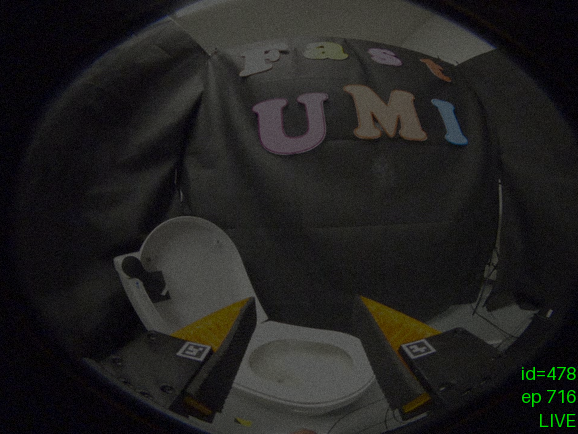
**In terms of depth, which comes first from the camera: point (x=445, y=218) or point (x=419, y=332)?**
point (x=419, y=332)

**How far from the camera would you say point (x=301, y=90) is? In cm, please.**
65.1 centimeters

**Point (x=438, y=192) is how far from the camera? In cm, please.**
60.1 centimeters

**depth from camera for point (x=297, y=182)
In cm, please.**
70.4 centimeters

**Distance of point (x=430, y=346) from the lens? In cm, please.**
5.2 centimeters

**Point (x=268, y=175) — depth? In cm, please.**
72.5 centimeters

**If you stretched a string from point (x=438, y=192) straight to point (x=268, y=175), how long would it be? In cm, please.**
66.7 centimeters

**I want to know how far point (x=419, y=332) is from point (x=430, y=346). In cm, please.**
2.1 centimeters

